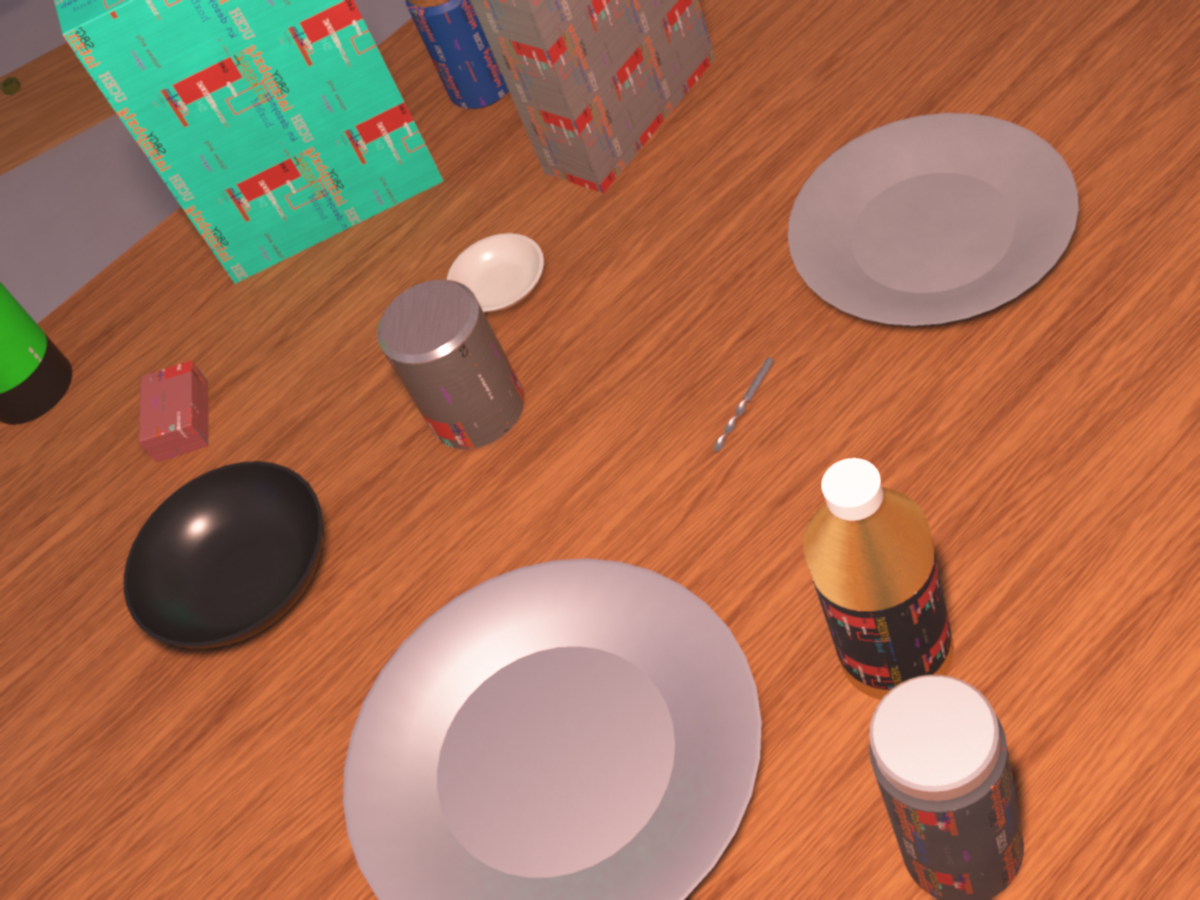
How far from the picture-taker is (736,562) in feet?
3.36

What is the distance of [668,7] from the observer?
4.066 feet

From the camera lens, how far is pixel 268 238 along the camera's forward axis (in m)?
1.30

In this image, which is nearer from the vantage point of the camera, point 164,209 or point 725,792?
point 725,792

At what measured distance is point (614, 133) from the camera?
48.89 inches

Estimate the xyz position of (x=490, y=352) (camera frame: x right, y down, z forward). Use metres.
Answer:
(-0.076, -0.068, 1.090)

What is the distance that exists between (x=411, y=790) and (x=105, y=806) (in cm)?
22.4

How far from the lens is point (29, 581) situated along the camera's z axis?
1188 mm

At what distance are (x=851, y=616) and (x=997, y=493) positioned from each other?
0.19 metres

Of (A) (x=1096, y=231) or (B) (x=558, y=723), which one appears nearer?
(B) (x=558, y=723)

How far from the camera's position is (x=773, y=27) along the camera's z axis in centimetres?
132.0

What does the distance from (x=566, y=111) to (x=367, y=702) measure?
473 mm

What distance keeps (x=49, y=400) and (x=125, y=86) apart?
281mm

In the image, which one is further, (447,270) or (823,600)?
(447,270)

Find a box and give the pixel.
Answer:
[173, 411]

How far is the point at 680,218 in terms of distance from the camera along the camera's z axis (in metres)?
1.22

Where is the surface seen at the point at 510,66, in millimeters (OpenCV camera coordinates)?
(-68, -291, 1192)

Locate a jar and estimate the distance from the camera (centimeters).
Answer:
(947,787), 73.8 centimeters

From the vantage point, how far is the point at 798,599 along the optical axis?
99.5 cm
